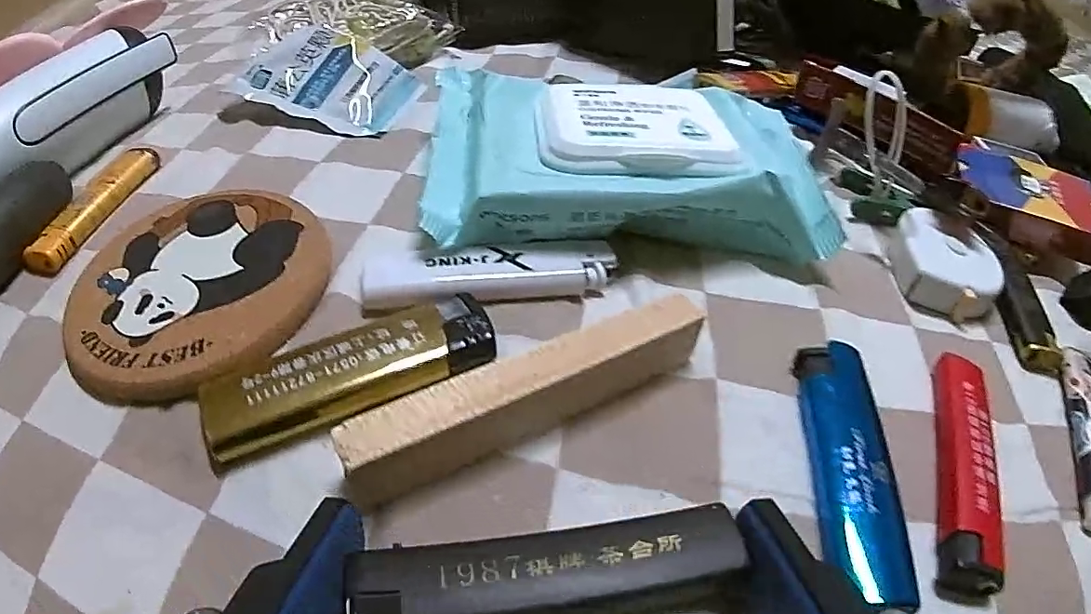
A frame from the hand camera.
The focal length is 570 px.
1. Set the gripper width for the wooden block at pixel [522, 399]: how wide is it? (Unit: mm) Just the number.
20
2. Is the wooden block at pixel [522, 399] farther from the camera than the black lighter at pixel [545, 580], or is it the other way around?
wooden block
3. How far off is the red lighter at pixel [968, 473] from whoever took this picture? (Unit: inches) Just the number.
4.6
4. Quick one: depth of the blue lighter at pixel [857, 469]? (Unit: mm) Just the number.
122
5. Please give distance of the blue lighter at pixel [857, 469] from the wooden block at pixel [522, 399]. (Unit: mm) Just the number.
82
